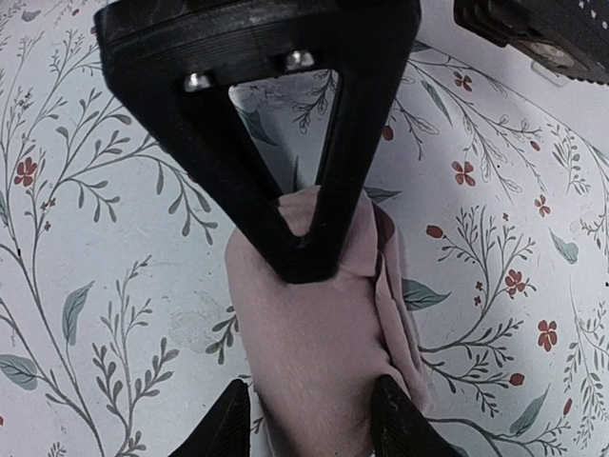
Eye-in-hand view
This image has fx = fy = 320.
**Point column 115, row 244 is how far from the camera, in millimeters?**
116mm

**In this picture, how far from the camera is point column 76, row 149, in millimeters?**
124mm

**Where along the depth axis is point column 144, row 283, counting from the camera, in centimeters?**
11.3cm

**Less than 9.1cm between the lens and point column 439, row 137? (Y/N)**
N

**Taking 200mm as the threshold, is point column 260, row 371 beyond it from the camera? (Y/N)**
N

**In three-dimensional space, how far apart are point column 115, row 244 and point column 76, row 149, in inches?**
2.1in

